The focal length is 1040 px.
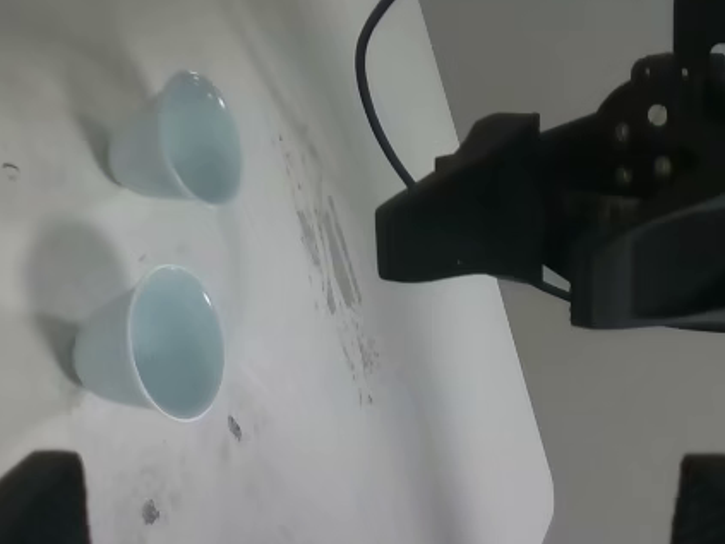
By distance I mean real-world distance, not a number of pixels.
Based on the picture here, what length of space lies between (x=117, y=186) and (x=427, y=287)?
34.6cm

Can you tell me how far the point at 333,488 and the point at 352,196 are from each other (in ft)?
0.603

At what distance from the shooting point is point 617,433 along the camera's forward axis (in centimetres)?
103.8

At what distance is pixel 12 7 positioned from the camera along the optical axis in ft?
1.286

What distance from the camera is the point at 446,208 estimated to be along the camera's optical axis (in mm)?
301

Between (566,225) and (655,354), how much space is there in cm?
72.8

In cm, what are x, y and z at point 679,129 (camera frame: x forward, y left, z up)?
(29.1, -8.9, 4.0)

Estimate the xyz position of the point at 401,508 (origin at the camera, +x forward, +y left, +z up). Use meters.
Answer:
(0.635, -0.024, -0.142)

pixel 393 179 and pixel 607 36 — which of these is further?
pixel 607 36

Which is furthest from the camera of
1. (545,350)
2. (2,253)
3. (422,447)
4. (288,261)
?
(545,350)

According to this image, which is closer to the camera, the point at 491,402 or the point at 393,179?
the point at 393,179

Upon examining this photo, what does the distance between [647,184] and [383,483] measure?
35.8 cm

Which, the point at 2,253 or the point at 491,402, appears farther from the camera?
the point at 491,402

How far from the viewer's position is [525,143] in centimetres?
30.6

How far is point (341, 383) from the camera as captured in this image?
1.932 ft

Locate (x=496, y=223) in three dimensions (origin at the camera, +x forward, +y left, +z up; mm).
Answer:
(309, -40, 14)

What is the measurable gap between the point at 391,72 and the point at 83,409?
1.516ft

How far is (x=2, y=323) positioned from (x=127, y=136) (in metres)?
0.096

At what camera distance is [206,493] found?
1.480 feet

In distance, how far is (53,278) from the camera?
386mm

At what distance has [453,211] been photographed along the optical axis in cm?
30.3

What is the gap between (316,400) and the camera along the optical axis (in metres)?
0.557

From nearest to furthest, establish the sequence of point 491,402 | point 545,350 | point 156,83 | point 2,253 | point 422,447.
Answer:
point 2,253 < point 156,83 < point 422,447 < point 491,402 < point 545,350
